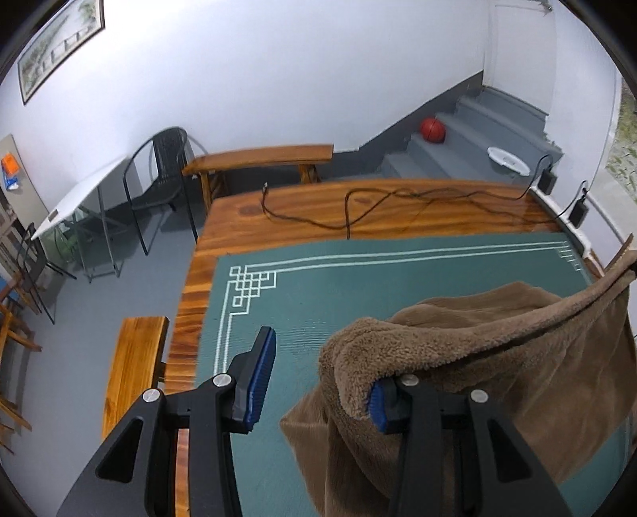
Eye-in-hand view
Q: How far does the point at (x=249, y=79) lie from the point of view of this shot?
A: Approximately 118 cm.
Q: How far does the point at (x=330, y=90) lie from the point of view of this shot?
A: Approximately 131 cm.
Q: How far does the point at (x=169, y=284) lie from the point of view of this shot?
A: Approximately 134 cm.
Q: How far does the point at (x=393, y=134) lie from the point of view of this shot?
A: Approximately 160 cm.
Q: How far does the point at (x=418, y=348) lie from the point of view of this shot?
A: Approximately 9 cm.
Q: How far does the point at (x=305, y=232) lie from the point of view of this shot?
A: Approximately 41 cm.
